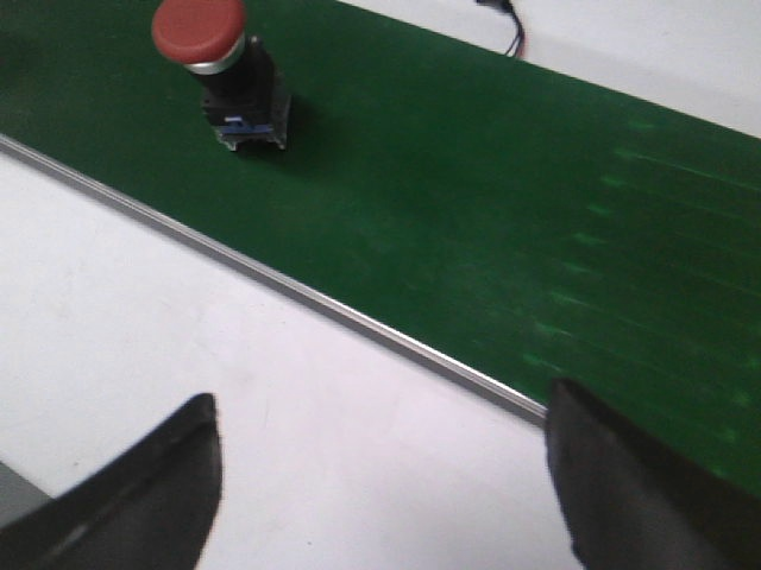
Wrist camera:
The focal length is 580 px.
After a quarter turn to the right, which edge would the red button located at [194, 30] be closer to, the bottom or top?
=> top
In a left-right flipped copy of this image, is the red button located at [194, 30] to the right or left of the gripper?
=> right
